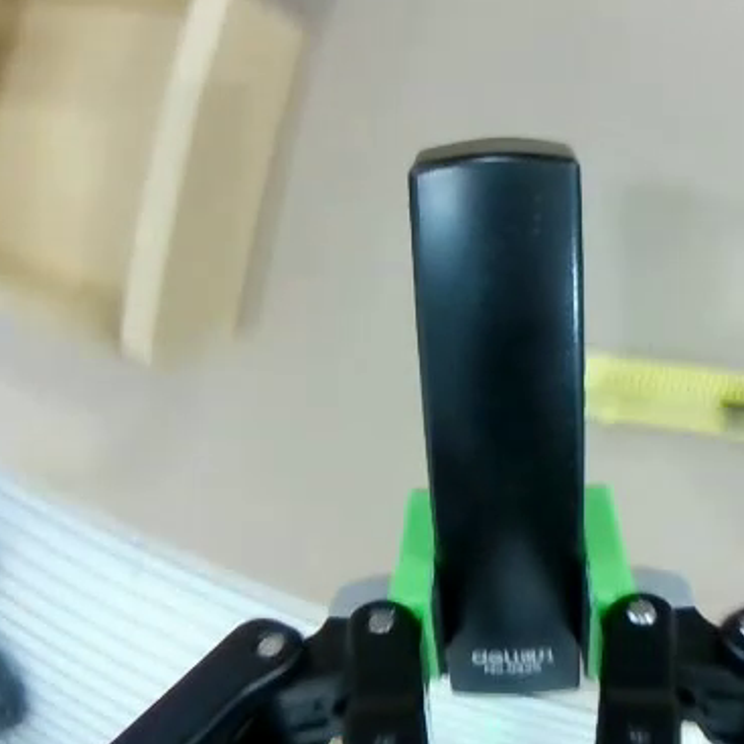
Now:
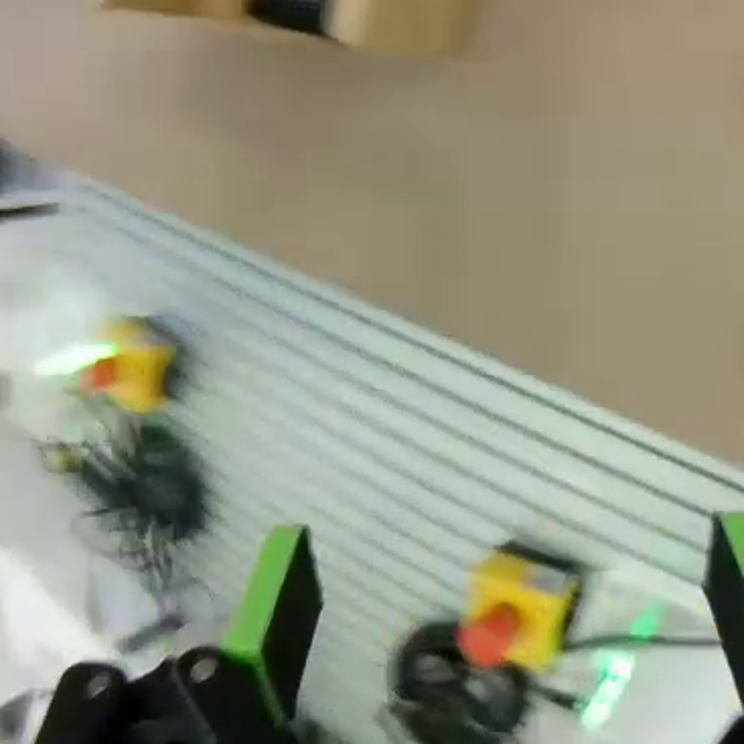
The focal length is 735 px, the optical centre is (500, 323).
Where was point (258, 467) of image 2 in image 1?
[69, 670]
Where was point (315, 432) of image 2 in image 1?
[122, 642]
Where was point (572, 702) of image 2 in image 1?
out of view
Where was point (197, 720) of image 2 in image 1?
on the gripper
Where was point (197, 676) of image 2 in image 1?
on the gripper
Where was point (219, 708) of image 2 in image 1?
on the gripper
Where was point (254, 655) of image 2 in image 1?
on the gripper
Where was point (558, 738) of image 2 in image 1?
out of view
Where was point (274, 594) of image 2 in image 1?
on the gripper
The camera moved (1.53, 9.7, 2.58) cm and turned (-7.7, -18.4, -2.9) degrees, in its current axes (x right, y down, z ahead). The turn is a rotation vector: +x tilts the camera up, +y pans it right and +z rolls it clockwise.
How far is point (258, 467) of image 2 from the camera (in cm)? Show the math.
In image 1: (69, 670)
Lens distortion: too large to triangulate
Depth by eye: about 73.4 cm
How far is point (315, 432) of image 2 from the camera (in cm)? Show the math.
In image 1: (122, 642)
Lens distortion: too large to triangulate
Depth by eye: about 68.2 cm
